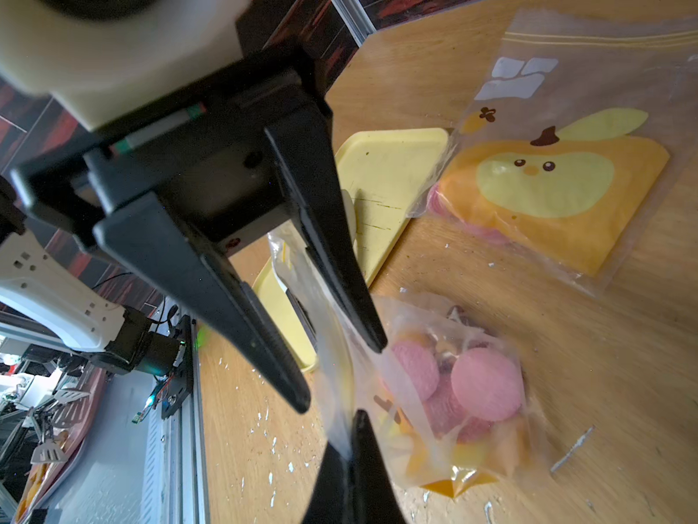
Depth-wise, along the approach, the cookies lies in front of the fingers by 0.063m.
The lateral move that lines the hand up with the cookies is 0.083m right.
